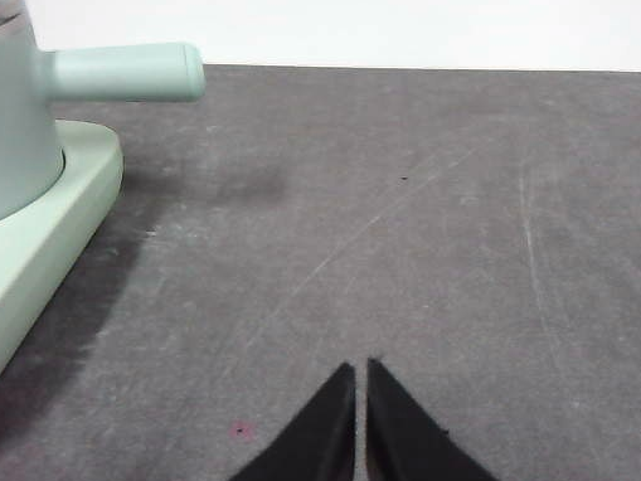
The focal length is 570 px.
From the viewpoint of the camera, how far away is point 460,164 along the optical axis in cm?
47.3

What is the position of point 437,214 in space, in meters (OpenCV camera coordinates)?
(0.084, -0.019, 0.405)

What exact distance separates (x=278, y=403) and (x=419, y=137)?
32.9 cm

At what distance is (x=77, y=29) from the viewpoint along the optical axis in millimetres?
683

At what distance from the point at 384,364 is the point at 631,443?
0.379 ft

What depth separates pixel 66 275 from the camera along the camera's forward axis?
31.6 cm

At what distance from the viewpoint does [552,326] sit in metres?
0.306

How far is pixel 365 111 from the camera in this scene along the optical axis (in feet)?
1.888

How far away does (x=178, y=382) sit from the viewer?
0.275 m

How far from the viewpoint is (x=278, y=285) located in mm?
337

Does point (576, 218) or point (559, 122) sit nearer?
point (576, 218)

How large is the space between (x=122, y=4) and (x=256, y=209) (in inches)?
15.68

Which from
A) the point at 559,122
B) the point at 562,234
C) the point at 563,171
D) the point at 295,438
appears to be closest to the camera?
the point at 295,438

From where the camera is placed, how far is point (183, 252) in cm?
36.4

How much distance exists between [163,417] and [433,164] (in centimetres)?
30.8

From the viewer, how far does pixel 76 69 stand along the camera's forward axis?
30.7 cm

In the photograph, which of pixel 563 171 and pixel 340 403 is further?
pixel 563 171

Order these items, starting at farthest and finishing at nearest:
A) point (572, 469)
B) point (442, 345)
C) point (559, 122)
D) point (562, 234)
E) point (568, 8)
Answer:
point (568, 8) > point (559, 122) > point (562, 234) > point (442, 345) > point (572, 469)

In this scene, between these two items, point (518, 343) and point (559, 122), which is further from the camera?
point (559, 122)

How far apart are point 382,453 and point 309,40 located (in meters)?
0.649

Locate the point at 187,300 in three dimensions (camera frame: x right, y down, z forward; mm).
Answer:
(-75, 34, 326)

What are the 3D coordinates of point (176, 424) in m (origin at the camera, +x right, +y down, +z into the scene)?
(-0.063, 0.081, 0.254)

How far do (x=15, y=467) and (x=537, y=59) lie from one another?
26.33 inches
